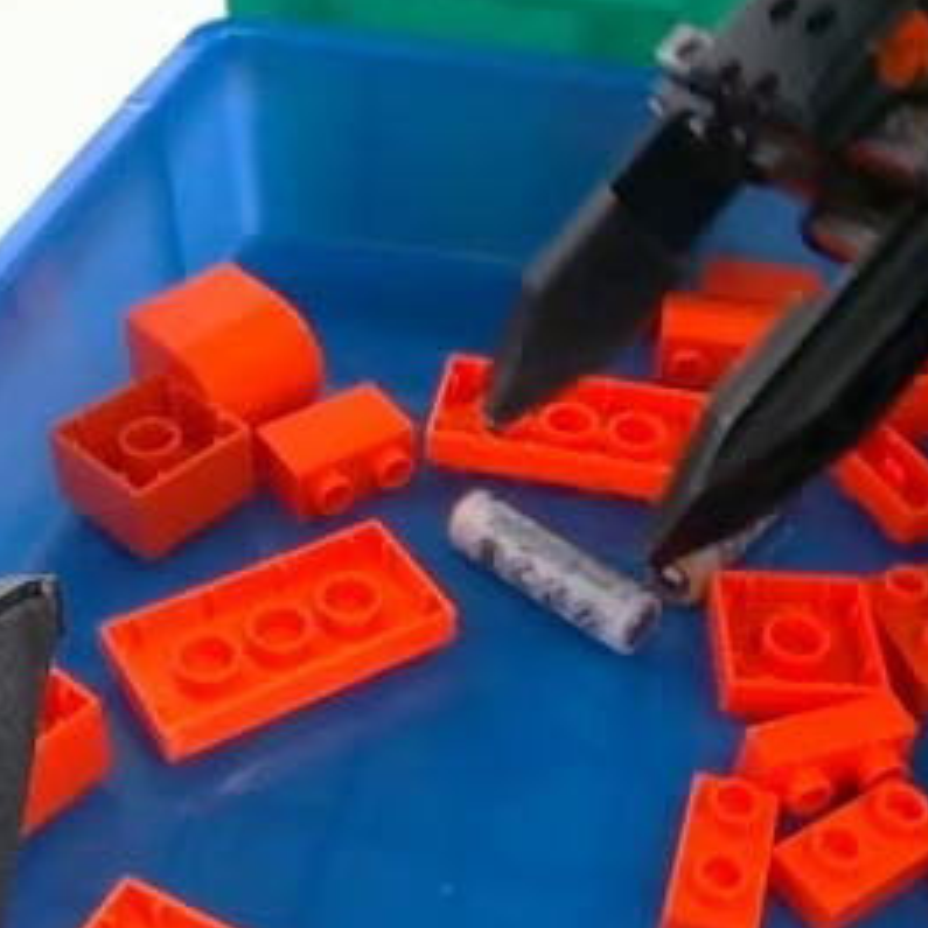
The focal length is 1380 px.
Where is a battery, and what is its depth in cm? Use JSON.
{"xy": [506, 541], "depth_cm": 27.7}
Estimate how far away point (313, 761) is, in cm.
24.8
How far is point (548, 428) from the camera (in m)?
0.301
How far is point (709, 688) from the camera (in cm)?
26.2
